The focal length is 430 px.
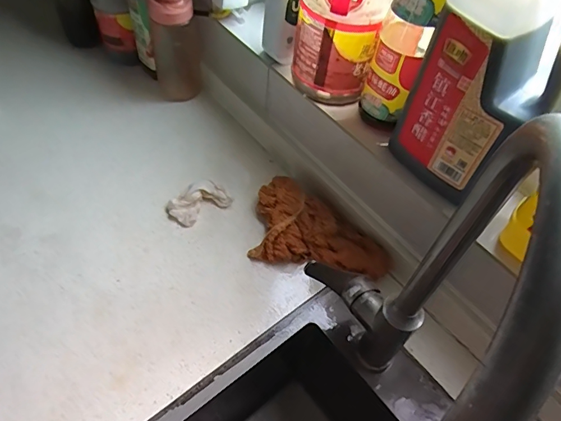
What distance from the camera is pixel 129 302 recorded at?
0.539m

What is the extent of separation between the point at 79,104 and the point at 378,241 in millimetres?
587

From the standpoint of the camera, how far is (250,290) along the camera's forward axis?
56.2 cm

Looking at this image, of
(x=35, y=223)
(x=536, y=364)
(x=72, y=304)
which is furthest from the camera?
(x=35, y=223)

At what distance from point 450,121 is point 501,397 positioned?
0.337 metres

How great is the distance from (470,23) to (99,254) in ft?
1.669

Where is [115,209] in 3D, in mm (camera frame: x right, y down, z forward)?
(-242, -1, 627)

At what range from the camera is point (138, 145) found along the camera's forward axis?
69.5cm

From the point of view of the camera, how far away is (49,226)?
1.965 feet

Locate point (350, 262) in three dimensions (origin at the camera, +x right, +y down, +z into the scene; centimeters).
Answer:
(9.2, 6.8, 55.7)

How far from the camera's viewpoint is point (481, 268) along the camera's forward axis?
1.727 feet

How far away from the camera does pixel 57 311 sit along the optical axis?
53.0cm

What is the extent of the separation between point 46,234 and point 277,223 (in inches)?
12.64

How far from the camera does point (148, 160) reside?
2.261 ft

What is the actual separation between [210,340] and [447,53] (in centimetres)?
40.6

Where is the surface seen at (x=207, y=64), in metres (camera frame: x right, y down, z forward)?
(-0.124, -0.249, 0.728)

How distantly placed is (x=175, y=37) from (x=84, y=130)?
0.217 metres

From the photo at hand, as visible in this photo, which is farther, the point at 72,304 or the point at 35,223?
the point at 35,223

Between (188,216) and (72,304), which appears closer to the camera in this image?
(72,304)

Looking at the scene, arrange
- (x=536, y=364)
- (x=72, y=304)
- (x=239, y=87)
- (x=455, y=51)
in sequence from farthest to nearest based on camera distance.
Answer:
(x=239, y=87) → (x=72, y=304) → (x=455, y=51) → (x=536, y=364)

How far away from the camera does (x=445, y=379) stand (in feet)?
1.687

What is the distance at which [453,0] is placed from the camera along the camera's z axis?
0.377m

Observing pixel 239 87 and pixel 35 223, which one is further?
pixel 239 87
